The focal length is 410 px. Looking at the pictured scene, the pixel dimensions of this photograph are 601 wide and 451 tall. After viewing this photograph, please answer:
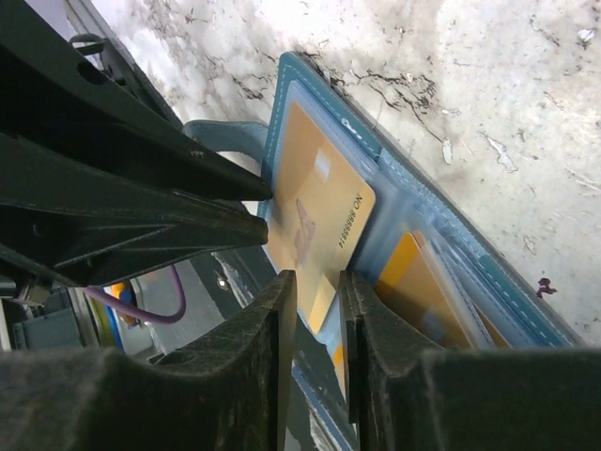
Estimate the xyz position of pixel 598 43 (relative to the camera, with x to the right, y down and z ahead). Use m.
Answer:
(0.055, -0.034, 0.070)

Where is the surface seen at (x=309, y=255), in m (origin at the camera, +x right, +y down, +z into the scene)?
(0.004, 0.012, 0.166)

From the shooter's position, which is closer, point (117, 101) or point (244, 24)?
point (117, 101)

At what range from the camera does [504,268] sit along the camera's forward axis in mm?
98

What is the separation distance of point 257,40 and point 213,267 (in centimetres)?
18.1

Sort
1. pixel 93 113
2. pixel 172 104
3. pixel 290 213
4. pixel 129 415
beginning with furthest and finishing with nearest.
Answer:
pixel 172 104
pixel 290 213
pixel 93 113
pixel 129 415

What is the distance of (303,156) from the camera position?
0.152m

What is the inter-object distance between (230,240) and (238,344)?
0.299ft

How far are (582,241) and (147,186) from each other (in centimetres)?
13.1

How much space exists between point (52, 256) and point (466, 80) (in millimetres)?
152

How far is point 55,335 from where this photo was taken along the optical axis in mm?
1923

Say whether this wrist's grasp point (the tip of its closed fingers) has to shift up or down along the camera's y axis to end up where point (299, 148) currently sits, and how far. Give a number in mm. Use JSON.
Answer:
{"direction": "up", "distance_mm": 48}

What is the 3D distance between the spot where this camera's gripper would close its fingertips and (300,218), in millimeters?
28

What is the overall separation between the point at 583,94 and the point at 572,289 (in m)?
0.042

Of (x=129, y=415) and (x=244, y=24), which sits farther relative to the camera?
(x=244, y=24)

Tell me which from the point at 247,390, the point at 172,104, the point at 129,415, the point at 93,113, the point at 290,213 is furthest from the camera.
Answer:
the point at 172,104

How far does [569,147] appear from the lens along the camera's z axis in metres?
0.079

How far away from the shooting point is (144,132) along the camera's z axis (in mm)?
150

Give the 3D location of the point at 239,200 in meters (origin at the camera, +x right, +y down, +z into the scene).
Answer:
(-0.026, -0.011, 0.181)

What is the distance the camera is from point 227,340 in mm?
85

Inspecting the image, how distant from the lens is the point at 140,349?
214.9cm

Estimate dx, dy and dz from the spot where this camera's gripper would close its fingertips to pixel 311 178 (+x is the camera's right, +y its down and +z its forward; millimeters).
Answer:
(-3, -37, 2)

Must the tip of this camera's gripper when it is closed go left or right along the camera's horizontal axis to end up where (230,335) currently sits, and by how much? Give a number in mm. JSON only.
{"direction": "left", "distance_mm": 22}

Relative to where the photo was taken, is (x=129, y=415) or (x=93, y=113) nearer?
(x=129, y=415)

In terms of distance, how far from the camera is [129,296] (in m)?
0.751

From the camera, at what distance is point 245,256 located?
0.257 metres
